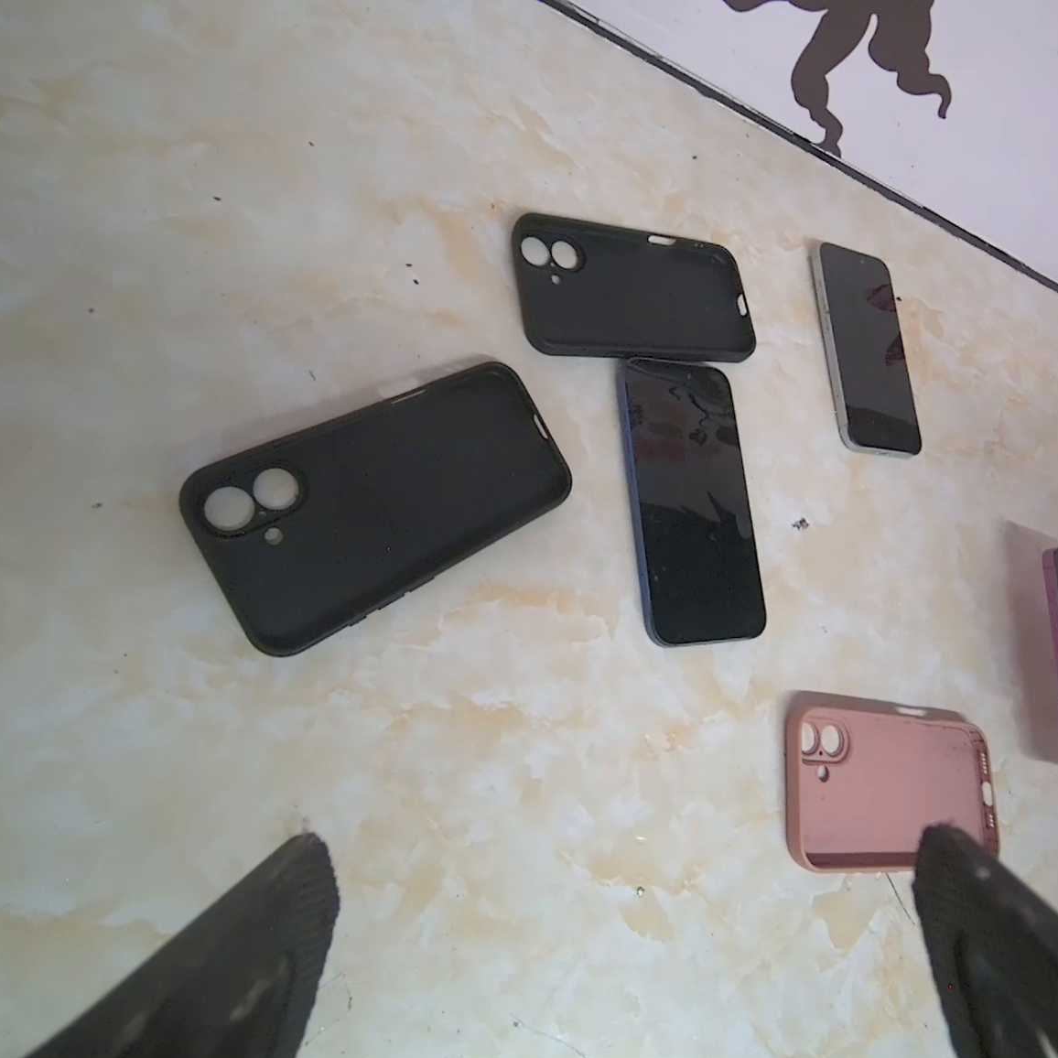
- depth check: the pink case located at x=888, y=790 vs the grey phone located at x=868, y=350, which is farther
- the grey phone
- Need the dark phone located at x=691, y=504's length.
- 14.6 cm
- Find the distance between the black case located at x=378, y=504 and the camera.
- 26.0 cm
